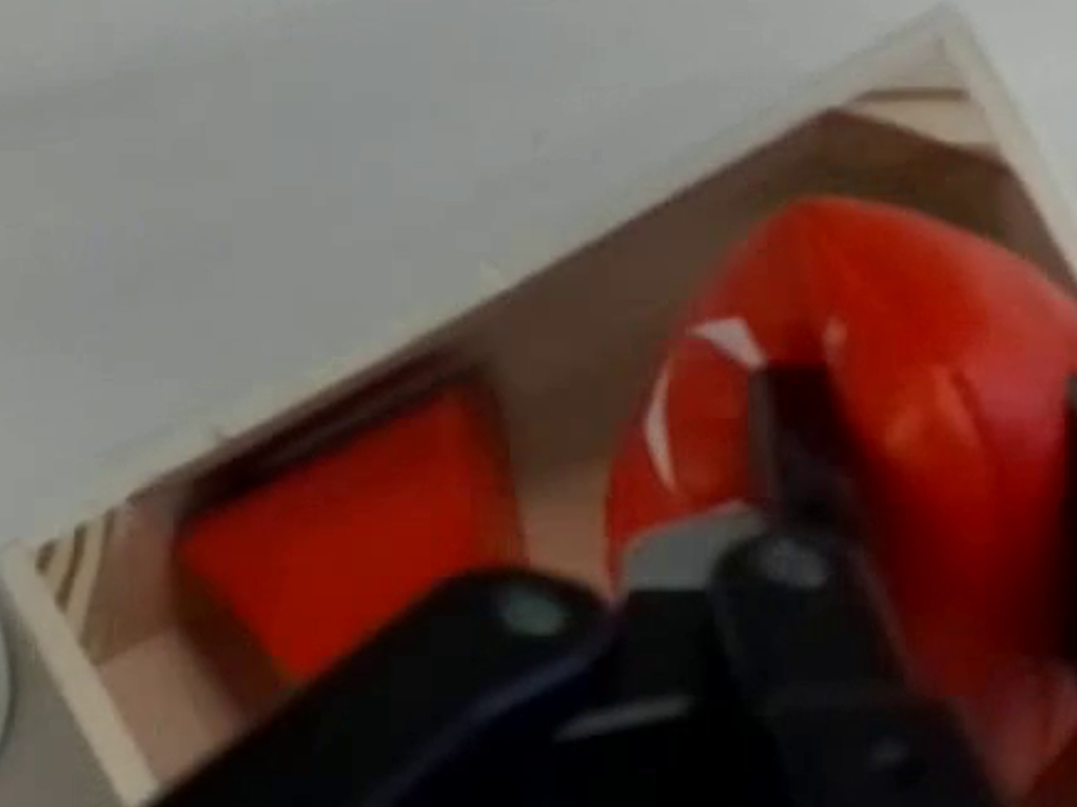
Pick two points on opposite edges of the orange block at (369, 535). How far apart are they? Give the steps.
Real size ≈ 4.0 cm
Opposite edges: (225, 609), (505, 466)
Apparent size = √((505 - 225)² + (609 - 466)²) = 314 px
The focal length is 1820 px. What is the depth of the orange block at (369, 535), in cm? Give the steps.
Distance = focal length · real size / apparent size = 1820 · 4.0 / 314 = 23.2 cm
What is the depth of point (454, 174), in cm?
27.5
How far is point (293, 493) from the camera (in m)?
0.230
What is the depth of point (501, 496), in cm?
23.9
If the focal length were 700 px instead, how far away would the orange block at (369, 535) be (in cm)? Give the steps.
Distance = focal length · real size / apparent size = 700 · 4.0 / 314 = 8.9 cm
